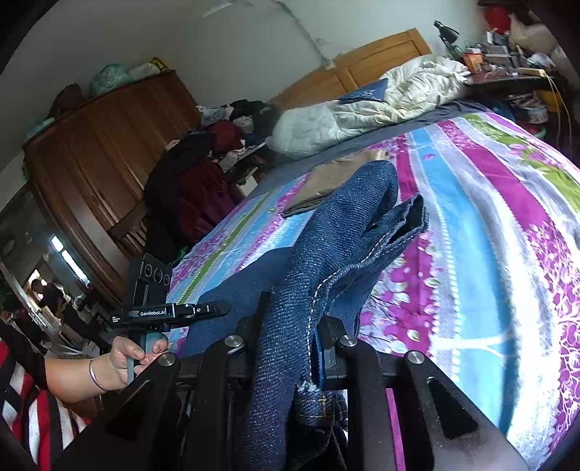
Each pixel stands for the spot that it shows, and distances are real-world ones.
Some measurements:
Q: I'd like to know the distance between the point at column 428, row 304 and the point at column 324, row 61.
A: About 1.96 meters.
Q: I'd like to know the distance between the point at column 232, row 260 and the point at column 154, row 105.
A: About 2.21 meters.
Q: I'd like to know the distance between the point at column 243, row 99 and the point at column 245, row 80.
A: About 0.21 meters.
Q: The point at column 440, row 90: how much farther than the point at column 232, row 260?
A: That's about 0.17 meters.
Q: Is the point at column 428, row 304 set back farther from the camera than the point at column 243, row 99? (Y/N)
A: N.
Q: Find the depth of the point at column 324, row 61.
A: The depth is 1.39 meters.
